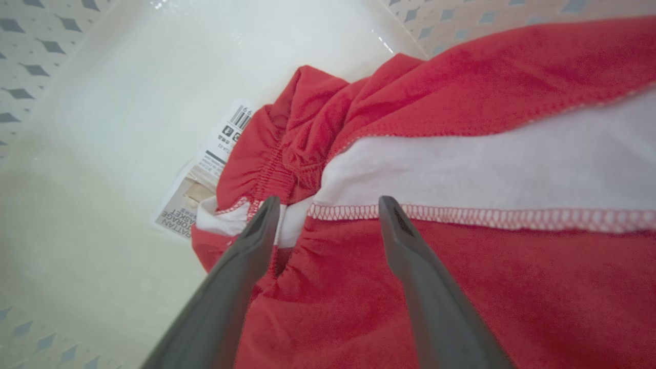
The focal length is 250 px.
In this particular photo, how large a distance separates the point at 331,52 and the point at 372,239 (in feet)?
0.362

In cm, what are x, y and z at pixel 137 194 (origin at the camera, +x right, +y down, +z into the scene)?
(-10.8, -0.1, 13.7)

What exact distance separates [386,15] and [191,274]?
0.188 meters

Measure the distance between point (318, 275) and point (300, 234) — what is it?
0.069 feet

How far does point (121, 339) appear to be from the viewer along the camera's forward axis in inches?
5.52

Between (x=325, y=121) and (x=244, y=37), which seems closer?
(x=325, y=121)

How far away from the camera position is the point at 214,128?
0.141m

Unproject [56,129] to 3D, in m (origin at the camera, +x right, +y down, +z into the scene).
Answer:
(-0.143, -0.034, 0.121)

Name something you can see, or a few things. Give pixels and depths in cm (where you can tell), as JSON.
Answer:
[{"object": "sticker", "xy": [204, 173], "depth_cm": 14.0}, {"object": "red clothes", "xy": [519, 287]}]

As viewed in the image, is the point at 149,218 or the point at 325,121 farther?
the point at 149,218

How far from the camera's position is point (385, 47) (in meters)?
0.141

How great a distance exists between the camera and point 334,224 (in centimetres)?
11.8

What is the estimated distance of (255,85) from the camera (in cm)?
14.3

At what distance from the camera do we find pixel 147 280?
0.473 ft

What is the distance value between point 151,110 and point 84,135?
3.7 centimetres

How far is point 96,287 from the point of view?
13.7 cm

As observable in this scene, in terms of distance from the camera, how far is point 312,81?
0.124 m
